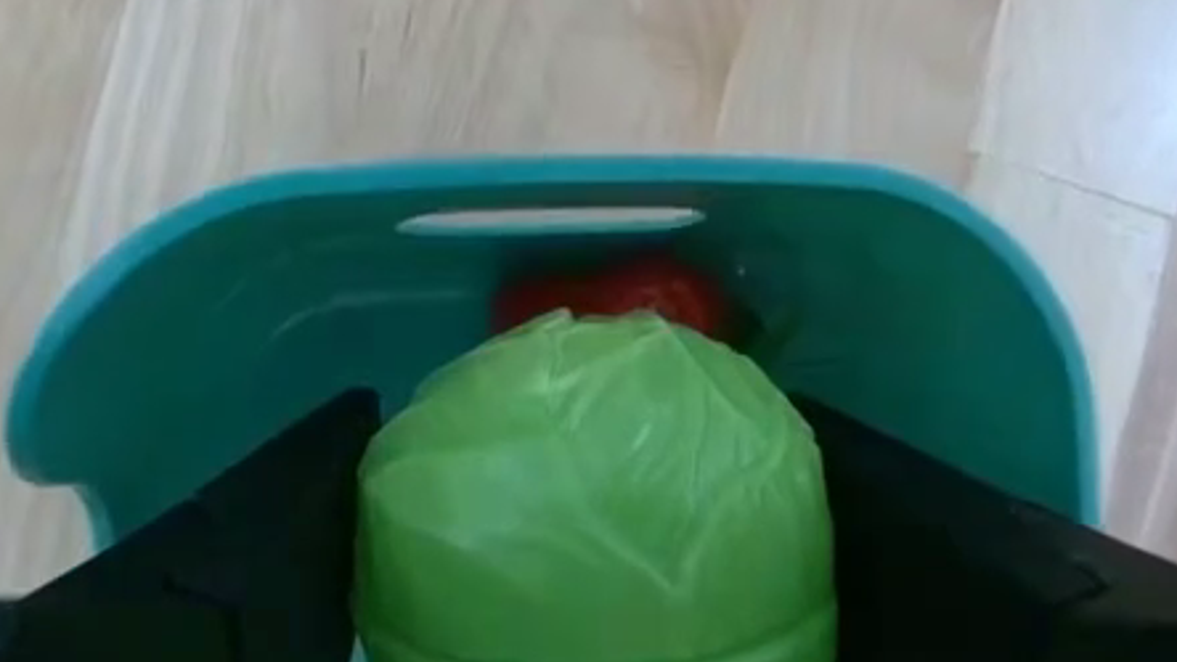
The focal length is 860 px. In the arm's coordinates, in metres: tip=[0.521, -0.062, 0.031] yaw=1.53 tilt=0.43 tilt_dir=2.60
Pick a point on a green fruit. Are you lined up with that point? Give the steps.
Green fruit: at (592, 525)
Spot straight below the gripper: (587, 438)
Gap right in the image ≈ -0.012 m
Gap up in the image ≈ -0.001 m
Image right, in the arm's axes = (cos(yaw), sin(yaw)) = (cos(1.53), sin(1.53)) = (0.041, 0.999)
Image up, in the arm's axes = (-sin(yaw), cos(yaw)) = (-0.999, 0.041)
Move = gap right × image right + gap up × image up = -0.012 × (0.041, 0.999) + (-0.001) × (-0.999, 0.041) = (0.001, -0.012) m
Goal = tip + move = (0.521, -0.062) + (0.001, -0.012) = (0.522, -0.074) m
Length of the move = √(0.001² + (-0.012)²) = 0.012 m
Lined up (within 0.02 m)? 0.012 < 0.02, so yes
